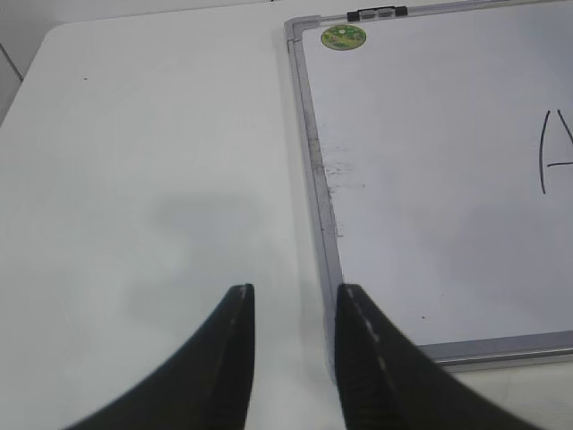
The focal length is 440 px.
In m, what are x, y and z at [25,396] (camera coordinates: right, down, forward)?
(-0.180, 0.135, 0.305)

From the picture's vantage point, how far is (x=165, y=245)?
376 mm

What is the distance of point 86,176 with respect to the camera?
1.419 ft

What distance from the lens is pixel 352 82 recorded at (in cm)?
48.9

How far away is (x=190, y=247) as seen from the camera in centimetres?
37.3

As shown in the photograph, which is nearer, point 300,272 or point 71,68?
point 300,272

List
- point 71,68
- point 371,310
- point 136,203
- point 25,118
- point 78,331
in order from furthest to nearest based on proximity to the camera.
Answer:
point 71,68 → point 25,118 → point 136,203 → point 78,331 → point 371,310

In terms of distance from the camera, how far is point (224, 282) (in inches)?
13.78

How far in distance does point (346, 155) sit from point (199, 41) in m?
0.275

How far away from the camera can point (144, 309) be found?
34.0 cm

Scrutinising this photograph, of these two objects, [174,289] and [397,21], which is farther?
[397,21]

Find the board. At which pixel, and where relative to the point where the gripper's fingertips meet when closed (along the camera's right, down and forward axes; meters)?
(439, 188), offset (0.132, -0.046, 0.270)

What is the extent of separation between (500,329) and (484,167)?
0.153 metres

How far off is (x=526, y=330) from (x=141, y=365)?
10.66 inches

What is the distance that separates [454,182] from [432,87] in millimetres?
132

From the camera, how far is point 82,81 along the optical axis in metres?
0.533

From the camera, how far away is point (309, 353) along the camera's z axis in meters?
0.311

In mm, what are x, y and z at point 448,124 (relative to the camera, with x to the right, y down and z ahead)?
(160, -75, 438)
